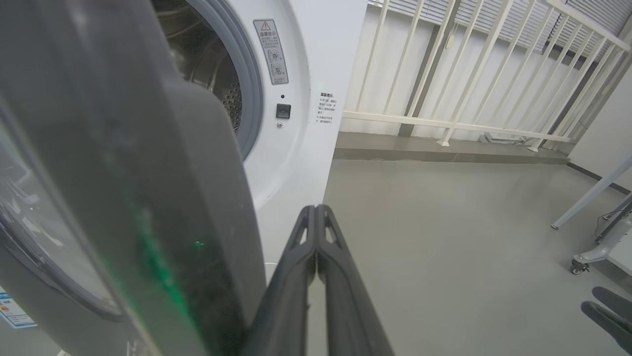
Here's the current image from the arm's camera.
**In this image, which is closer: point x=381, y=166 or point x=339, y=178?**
Point x=339, y=178

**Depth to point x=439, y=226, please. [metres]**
1.030 metres

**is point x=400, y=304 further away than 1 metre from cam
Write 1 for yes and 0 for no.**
0

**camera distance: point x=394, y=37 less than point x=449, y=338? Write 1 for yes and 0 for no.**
0

